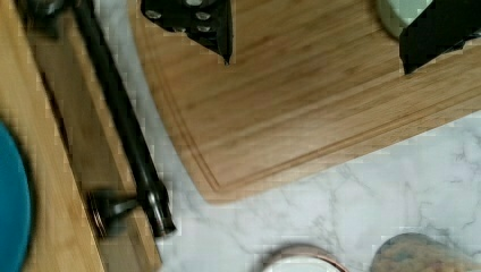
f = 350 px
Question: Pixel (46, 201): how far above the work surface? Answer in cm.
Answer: Its height is 12.6 cm.

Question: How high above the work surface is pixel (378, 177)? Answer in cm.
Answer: It's 0.0 cm up.

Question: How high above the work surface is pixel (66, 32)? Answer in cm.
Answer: It's 2.9 cm up.

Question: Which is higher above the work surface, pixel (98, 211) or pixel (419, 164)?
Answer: It's pixel (98, 211).

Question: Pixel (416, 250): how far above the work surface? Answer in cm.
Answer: It's 5.1 cm up.

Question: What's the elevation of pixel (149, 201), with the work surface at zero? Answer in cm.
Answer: It's 8.8 cm up.

